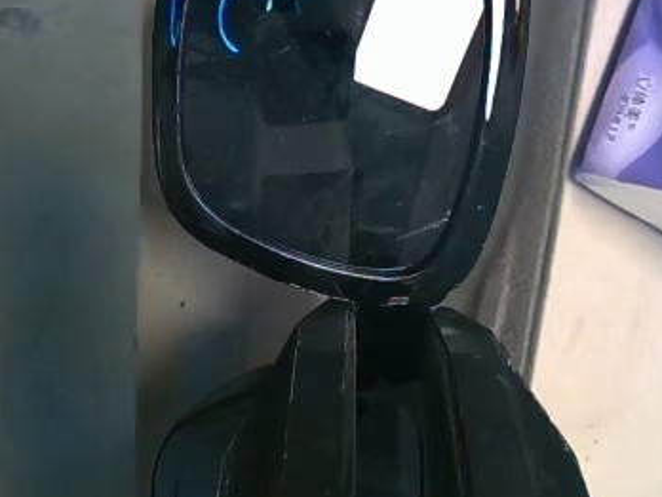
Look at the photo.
[INFO] nearest pick (pixel (185, 374), pixel (377, 96)): pixel (377, 96)
[INFO] the black sunglasses at (335, 98) camera distance (centimeters): 10.9
[INFO] front-most of pixel (558, 494), pixel (564, 25): pixel (558, 494)
